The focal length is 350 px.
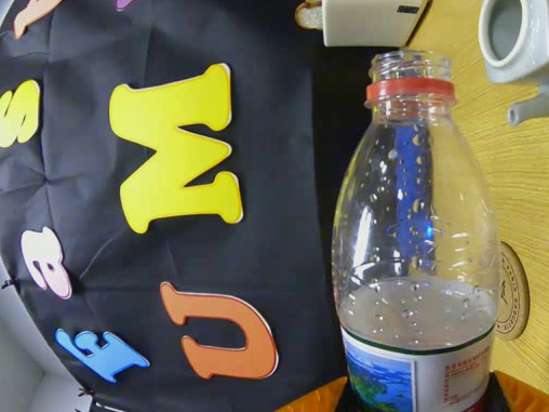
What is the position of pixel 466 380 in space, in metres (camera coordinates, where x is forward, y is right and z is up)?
(0.084, 0.056, -0.064)

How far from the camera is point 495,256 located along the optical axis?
89 mm

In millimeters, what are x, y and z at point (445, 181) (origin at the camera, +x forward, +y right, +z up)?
(89, 48, 9)

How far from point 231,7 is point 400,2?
18.73 inches

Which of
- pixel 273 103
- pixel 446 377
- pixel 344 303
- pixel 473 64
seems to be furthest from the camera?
pixel 273 103

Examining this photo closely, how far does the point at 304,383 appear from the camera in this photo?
2.439ft

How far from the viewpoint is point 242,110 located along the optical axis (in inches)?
27.82

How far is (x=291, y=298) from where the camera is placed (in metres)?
0.720

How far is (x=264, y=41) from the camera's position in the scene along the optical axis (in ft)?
2.260

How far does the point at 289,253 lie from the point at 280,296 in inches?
4.36

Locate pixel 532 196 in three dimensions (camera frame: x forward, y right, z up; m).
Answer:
(0.199, 0.183, 0.012)

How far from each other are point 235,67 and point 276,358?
0.735 meters

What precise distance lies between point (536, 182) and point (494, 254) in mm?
159

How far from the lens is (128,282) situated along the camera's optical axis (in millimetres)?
824

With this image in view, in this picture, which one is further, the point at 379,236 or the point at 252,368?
the point at 252,368

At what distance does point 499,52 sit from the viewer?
0.395ft

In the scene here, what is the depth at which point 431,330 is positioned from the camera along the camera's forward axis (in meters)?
0.085

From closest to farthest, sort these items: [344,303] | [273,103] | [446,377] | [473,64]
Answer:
[446,377] < [344,303] < [473,64] < [273,103]

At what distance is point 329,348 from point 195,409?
1.678 ft

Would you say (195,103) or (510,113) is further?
(195,103)

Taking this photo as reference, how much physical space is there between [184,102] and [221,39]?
0.572ft

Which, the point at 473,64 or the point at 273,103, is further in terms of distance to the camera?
the point at 273,103

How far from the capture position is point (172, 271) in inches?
30.80
